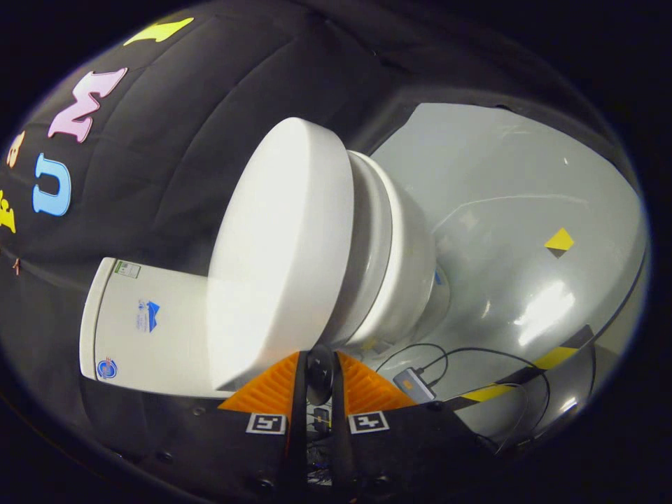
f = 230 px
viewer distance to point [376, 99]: 0.77 meters.
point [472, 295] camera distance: 0.37 meters.
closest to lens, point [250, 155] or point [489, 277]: Point [489, 277].
